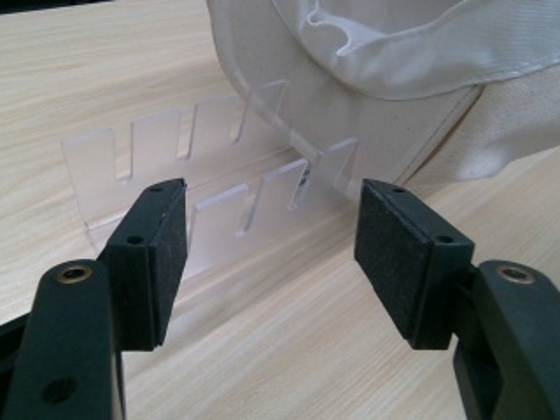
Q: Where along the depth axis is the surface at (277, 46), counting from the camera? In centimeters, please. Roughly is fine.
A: 24 cm
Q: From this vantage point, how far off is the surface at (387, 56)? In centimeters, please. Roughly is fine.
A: 18 cm
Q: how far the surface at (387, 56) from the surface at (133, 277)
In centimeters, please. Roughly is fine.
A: 15 cm
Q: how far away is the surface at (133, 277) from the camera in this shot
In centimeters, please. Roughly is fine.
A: 8 cm
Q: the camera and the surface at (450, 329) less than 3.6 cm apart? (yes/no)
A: no
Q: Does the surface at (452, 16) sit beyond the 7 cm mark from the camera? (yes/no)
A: yes
